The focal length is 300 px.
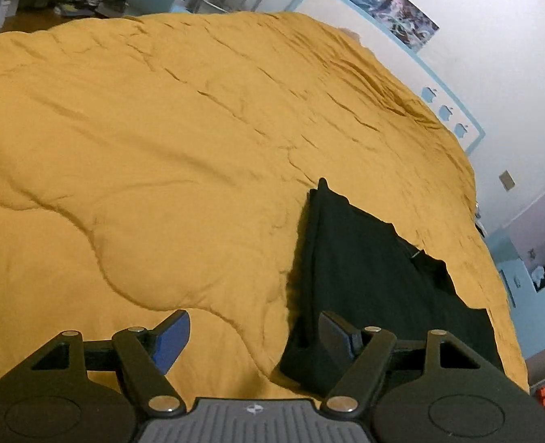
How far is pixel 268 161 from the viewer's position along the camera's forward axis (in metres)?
0.413

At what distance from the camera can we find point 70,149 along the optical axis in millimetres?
229

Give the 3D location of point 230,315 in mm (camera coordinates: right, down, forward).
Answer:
(-29, 66, 206)

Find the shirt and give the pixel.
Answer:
[366, 273]

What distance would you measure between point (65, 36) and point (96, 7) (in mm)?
1815

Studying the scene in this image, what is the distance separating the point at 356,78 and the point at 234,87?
3.742 ft

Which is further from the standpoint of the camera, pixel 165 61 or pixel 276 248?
pixel 165 61

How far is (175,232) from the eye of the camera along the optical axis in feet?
0.801

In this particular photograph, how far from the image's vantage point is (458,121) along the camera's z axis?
1.756 meters

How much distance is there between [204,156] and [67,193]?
0.159 meters

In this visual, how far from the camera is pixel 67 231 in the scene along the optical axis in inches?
7.32

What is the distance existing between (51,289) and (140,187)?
0.125 meters

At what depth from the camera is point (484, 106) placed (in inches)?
65.11

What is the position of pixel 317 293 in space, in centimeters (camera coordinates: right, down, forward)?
(4.2, 6.6, 27.5)

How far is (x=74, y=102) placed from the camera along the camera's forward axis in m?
0.264

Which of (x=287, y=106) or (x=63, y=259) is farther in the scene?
(x=287, y=106)

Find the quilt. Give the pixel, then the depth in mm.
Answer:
(130, 155), 269 mm

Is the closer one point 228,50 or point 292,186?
point 292,186

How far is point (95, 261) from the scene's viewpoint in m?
0.189
